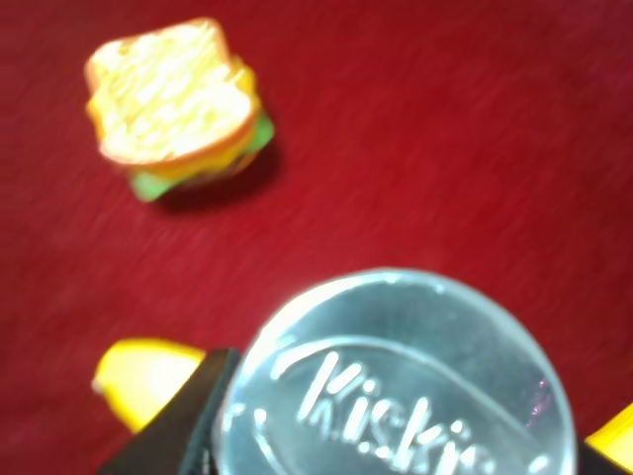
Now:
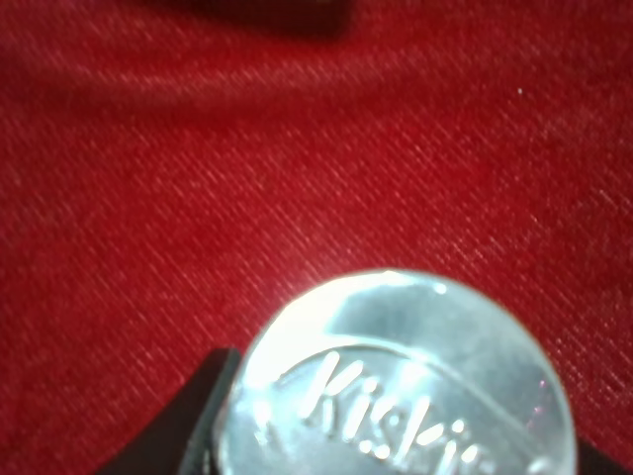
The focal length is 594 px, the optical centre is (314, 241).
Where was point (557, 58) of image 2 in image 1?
[50, 456]
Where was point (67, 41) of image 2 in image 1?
out of view
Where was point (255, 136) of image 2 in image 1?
out of view
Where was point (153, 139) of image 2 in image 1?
out of view
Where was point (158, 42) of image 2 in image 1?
out of view
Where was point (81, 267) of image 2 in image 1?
out of view
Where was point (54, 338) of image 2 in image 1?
out of view
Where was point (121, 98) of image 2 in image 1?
out of view
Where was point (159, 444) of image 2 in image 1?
on the gripper
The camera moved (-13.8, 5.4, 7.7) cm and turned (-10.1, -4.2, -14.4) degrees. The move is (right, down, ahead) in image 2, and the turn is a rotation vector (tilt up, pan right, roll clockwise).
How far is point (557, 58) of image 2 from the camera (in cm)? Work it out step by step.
In image 1: (50, 456)
Lens distortion: small
With the camera's turn undone = (50, 456) rotated by (10.1, 4.2, 14.4) degrees = (80, 279)
Parallax in x = 80 - 557 = -477 px
Pixels from centre = 80 - 314 = -234 px
Depth = (focal length * move right - pixels from centre * move ahead) / parallax = (594 * (-13.8) - (-234) * 7.7) / (-477) = (-8197.2 - (-1801.8)) / (-477) = -6395.4 / (-477) = 13.4 cm
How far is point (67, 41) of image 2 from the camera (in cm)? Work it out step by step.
In image 1: out of view, so can't triangulate
Depth: about 14.5 cm
